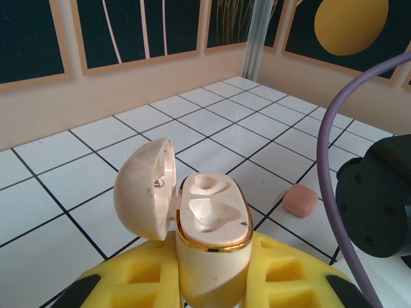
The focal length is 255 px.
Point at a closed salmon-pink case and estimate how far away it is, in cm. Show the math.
Pixel: (300, 200)
Edges: (287, 193), (313, 209)
Size in the image = sqrt((313 - 287)^2 + (209 - 193)^2) = 31 px
Real size ≈ 4.5 cm
Depth = focal length * real size / size in the image = 255 * 4.5 / 31 = 37.0 cm
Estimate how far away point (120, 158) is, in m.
0.449
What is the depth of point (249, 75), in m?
0.909
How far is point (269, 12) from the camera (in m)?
0.795
